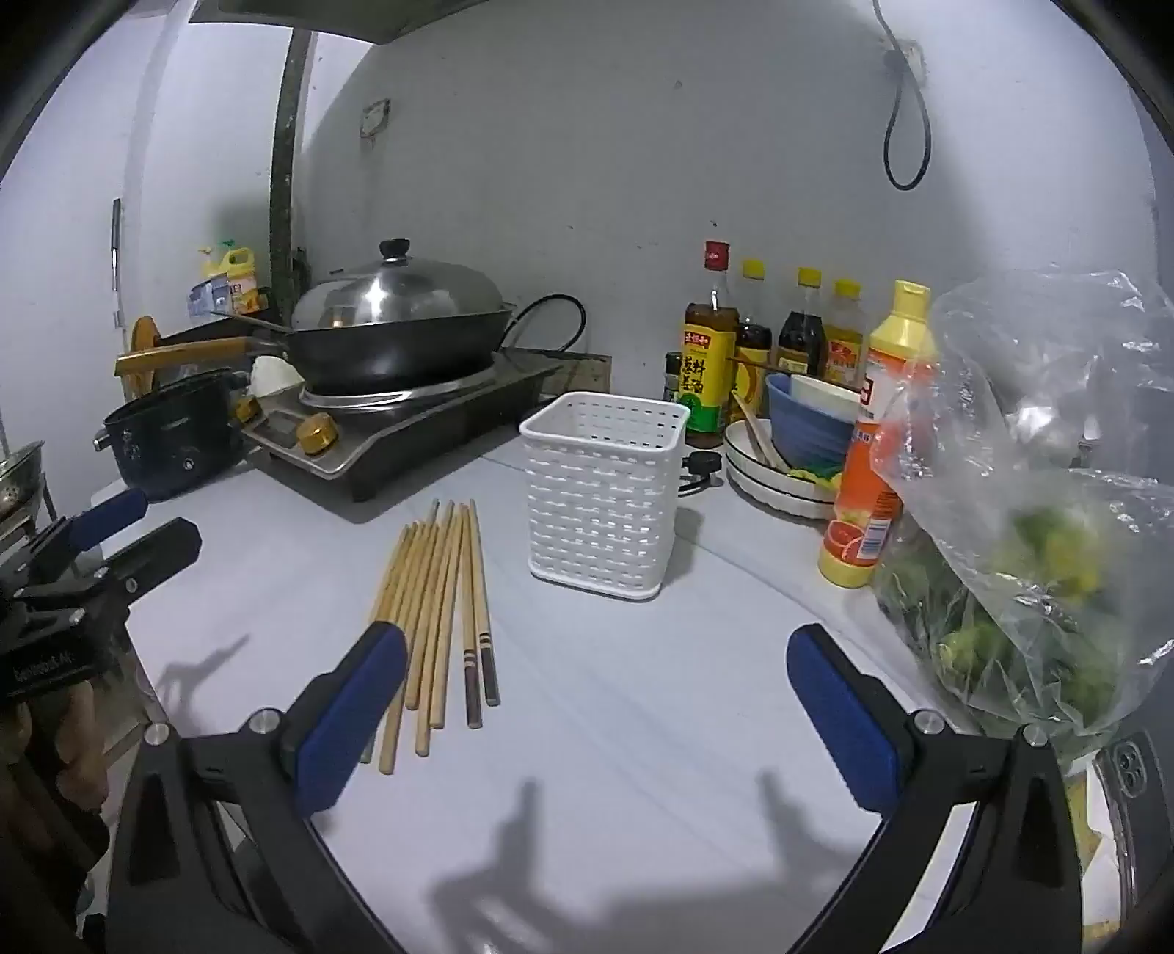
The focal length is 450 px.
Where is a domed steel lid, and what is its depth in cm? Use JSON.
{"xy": [401, 286], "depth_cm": 43.6}
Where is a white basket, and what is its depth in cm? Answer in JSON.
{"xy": [605, 455], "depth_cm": 26.8}
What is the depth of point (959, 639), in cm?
20.2
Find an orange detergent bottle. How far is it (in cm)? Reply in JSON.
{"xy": [866, 505], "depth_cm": 28.8}
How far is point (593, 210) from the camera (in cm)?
60.8
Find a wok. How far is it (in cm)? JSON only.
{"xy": [356, 359], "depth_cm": 41.5}
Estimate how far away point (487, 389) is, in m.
0.502
